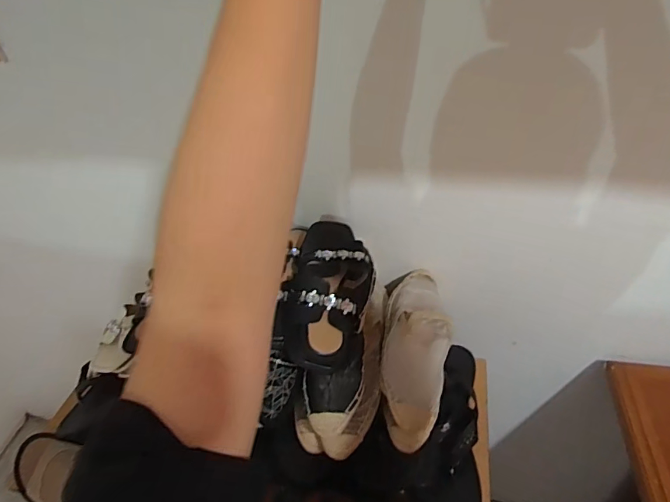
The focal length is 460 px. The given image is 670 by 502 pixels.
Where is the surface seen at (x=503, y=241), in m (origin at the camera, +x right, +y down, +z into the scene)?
(0.295, -0.016, 0.798)

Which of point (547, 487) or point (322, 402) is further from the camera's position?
point (547, 487)

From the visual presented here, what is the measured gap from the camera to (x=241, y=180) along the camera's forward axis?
0.755 ft

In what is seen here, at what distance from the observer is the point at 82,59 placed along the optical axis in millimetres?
909

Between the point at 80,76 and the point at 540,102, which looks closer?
the point at 540,102

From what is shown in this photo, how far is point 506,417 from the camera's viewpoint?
988 mm

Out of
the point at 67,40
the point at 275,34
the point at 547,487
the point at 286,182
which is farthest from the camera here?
the point at 547,487

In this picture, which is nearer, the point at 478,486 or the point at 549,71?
the point at 549,71

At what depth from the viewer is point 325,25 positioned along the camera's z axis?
583mm

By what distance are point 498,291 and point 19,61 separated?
941mm

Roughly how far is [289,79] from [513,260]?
695 millimetres

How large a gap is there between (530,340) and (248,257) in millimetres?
805

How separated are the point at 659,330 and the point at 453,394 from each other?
37.5 cm

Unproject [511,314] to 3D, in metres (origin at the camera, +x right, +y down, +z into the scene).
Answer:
(0.343, 0.124, 0.887)

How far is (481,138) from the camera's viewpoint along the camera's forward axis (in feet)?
2.166

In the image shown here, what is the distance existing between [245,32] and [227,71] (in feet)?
0.067

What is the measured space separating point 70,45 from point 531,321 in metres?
1.031

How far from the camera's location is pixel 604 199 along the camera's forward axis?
0.679m

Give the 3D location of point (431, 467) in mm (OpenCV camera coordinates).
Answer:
(144, 325, 685)

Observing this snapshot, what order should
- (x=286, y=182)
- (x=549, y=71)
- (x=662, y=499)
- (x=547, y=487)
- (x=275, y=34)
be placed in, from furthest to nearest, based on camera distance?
1. (x=547, y=487)
2. (x=662, y=499)
3. (x=549, y=71)
4. (x=286, y=182)
5. (x=275, y=34)

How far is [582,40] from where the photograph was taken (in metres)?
0.546

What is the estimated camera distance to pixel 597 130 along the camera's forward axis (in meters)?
0.613

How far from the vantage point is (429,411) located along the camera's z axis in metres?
0.612
